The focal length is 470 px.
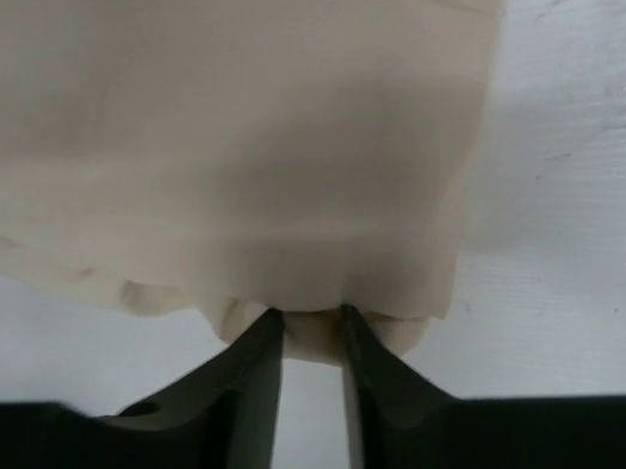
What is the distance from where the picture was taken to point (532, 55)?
14.8 cm

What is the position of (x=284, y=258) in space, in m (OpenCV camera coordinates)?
(-0.010, 0.009, 0.174)

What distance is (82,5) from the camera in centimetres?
18.0

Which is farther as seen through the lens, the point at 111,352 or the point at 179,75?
the point at 111,352

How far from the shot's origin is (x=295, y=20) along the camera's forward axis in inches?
6.07

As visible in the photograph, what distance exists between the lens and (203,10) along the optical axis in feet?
0.536

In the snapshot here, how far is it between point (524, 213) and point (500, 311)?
4.1 cm

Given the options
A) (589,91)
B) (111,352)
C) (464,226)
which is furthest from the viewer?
(111,352)

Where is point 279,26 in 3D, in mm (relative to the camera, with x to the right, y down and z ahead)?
(-11, -69, 157)

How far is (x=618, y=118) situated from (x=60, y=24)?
206mm

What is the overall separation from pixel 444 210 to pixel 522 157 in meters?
0.032

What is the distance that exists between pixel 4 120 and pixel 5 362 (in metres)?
0.228

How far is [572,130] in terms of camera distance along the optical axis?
15.0cm

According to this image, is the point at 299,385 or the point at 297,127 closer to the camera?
the point at 297,127

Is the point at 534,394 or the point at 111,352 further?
the point at 111,352

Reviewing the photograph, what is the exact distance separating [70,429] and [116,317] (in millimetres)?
262

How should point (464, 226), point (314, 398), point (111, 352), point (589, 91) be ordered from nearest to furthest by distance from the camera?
1. point (589, 91)
2. point (464, 226)
3. point (314, 398)
4. point (111, 352)

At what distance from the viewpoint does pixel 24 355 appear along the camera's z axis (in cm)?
33.8

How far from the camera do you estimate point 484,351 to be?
0.189 meters

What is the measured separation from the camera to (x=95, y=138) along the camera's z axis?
0.196 metres

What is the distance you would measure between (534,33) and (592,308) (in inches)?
3.90

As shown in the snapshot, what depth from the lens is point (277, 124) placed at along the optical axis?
0.165 m

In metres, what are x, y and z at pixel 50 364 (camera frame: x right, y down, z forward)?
(-0.186, 0.092, 0.328)
